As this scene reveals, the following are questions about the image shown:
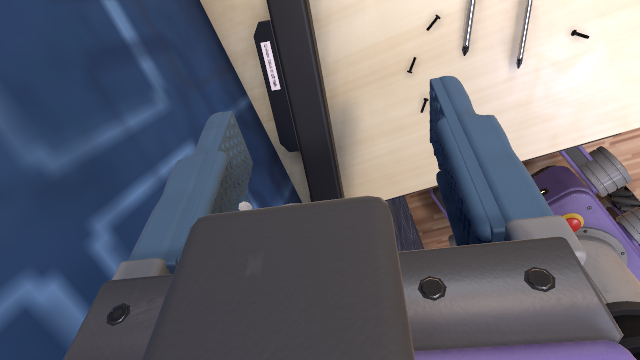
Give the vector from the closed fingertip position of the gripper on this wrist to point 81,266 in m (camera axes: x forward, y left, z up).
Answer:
(0.005, 0.107, -0.060)

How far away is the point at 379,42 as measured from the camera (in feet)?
1.045

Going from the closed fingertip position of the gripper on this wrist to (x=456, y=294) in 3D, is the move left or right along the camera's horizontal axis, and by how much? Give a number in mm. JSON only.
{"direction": "right", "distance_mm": 18}

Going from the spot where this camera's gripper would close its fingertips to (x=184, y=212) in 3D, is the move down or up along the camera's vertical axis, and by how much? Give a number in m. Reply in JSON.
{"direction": "down", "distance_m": 0.032}

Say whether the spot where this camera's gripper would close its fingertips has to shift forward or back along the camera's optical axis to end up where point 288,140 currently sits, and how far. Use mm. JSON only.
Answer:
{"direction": "forward", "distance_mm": 196}

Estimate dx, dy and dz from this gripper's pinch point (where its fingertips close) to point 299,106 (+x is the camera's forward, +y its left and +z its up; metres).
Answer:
(0.179, 0.024, 0.042)

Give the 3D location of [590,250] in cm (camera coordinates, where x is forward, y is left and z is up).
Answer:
(70.8, -50.4, -13.1)

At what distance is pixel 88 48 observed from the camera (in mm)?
200

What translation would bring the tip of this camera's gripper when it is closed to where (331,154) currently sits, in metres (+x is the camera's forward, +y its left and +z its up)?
(0.196, -0.005, 0.001)

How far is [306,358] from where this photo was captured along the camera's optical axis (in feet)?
0.131

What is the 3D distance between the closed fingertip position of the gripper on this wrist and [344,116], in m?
0.200

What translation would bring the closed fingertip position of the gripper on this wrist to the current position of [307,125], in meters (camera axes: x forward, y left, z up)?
(0.186, 0.017, 0.026)

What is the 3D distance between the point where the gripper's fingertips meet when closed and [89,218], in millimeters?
118

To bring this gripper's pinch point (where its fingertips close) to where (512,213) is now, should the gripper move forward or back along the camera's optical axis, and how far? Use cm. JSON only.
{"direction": "back", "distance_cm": 6.9}

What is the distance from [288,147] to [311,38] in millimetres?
99

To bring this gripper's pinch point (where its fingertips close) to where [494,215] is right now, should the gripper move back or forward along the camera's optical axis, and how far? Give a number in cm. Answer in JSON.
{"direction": "back", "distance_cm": 6.8}

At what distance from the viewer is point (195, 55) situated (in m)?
0.297

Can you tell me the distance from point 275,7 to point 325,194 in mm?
172

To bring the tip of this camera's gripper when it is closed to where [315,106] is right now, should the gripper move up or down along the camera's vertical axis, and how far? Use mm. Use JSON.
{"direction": "up", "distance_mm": 41}

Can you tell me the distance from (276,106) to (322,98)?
0.042m
